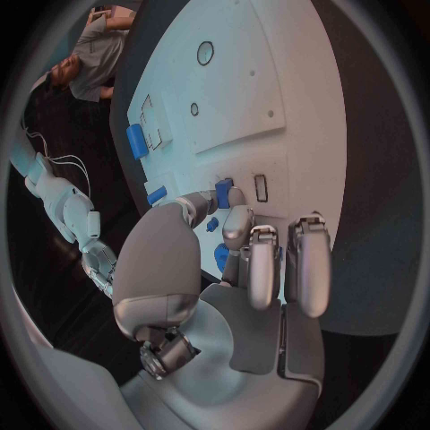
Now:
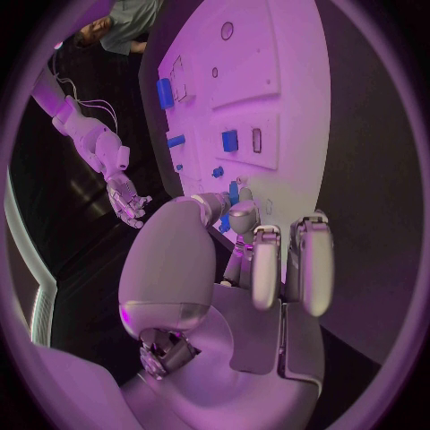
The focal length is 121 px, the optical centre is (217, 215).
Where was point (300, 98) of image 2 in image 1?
[311, 130]
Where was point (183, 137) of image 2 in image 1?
[164, 189]
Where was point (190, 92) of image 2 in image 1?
[165, 137]
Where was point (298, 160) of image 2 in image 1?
[312, 202]
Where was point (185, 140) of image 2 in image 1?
[167, 192]
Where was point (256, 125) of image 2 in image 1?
[259, 171]
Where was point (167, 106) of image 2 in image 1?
[142, 155]
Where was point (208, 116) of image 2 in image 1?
[191, 164]
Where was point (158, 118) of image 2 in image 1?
[133, 168]
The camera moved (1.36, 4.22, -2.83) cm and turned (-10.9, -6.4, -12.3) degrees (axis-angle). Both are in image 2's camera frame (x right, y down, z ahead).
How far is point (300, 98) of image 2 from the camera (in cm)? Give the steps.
Match in image 1: (311, 130)
Lens distortion: too large to triangulate
Depth by eye ≈ 8.0 cm
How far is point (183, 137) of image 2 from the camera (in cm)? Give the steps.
Match in image 1: (164, 189)
Lens distortion: too large to triangulate
Depth by eye ≈ 24.9 cm
